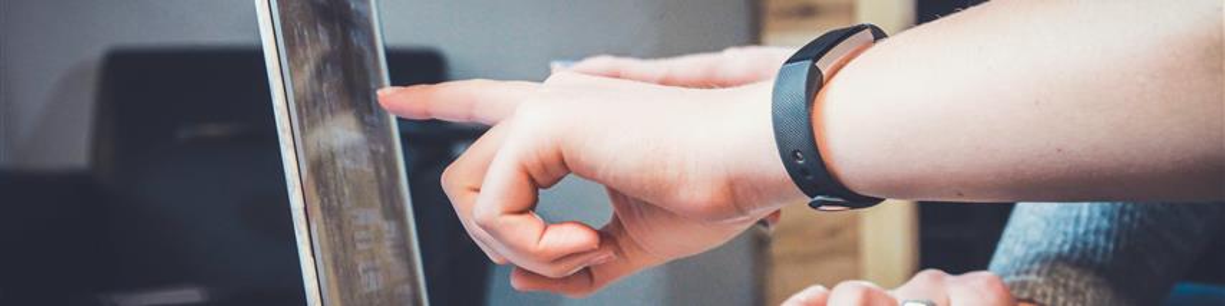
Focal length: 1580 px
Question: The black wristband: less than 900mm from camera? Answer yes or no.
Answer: Yes

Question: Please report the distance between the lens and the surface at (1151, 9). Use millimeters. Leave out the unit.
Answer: 522

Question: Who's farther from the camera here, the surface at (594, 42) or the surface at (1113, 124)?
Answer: surface at (594, 42)

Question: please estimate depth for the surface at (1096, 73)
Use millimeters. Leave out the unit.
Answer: 526

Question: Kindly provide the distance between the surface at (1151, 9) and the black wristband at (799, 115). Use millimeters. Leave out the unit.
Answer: 130

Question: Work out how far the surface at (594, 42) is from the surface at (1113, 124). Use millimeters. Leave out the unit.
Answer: 296

